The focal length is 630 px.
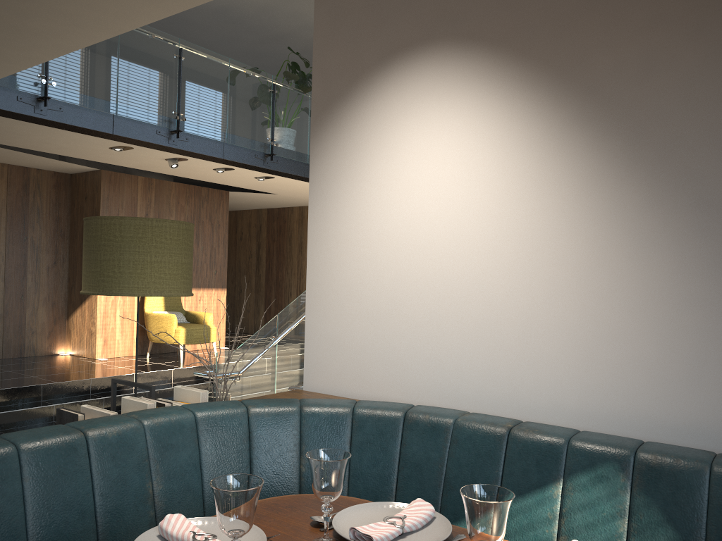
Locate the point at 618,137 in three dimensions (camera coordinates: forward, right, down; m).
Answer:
(1.80, 0.74, -0.41)

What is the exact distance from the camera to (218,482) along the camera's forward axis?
1.17m

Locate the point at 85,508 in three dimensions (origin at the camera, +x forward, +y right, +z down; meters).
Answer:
(1.56, -0.69, 0.57)

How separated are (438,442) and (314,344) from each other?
0.75m

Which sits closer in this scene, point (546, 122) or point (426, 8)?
point (546, 122)

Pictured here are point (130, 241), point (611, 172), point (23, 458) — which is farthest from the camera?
point (130, 241)

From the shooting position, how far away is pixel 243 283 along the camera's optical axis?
13.6 m

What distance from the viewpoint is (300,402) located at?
208cm

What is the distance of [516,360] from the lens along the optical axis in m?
1.97

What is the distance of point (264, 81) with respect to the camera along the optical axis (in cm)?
817

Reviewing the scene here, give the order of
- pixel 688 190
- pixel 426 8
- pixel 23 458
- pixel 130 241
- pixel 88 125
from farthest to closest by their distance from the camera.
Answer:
pixel 88 125 → pixel 130 241 → pixel 426 8 → pixel 688 190 → pixel 23 458

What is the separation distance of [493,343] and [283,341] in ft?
14.5

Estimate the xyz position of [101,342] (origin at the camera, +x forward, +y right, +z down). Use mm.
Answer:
(8907, -3701, 908)

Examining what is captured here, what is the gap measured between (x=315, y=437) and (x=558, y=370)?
781mm

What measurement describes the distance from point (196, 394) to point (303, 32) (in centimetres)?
1056

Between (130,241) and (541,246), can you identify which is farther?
(130,241)

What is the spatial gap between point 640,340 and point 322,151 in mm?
1355

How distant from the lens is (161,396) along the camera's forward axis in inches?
302

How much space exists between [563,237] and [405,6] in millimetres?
1028

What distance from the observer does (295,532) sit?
1.40 meters

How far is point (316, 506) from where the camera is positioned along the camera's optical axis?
1.57 meters

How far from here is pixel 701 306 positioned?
1664mm

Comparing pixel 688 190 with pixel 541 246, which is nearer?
pixel 688 190
